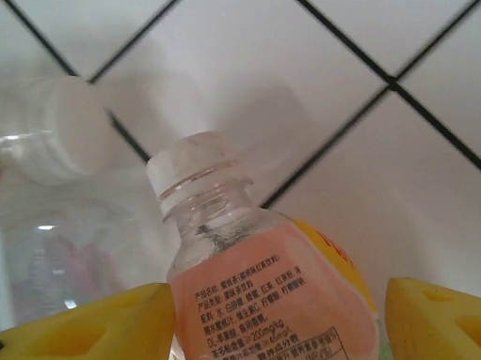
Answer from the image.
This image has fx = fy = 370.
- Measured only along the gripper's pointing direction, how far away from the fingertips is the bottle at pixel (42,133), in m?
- About 0.049 m along the axis.
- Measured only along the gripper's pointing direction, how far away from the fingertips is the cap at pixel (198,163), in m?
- About 0.038 m along the axis.
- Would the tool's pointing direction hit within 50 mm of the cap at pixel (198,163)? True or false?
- True
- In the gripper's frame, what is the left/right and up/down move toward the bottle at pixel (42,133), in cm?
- Move 7.9 cm to the left and 2.5 cm up.
